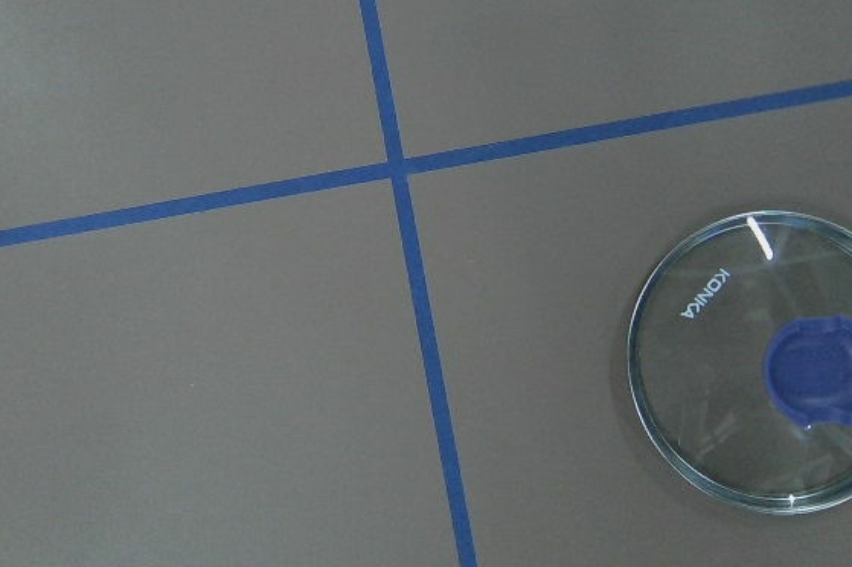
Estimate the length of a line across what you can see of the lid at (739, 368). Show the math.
True size ~ 16.9 cm
Opposite edges: (739, 215), (739, 503)
Size in pixels = 503 - 215 = 288 px
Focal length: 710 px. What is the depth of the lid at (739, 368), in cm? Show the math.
Distance from the camera = focal length * true size / size in pixels = 710 * 16.9 / 288 = 41.7 cm
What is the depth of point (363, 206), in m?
0.443
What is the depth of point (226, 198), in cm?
44.8
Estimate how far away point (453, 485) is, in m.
0.428
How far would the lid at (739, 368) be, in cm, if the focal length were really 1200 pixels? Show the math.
Distance from the camera = focal length * true size / size in pixels = 1200 * 16.9 / 288 = 70.4 cm
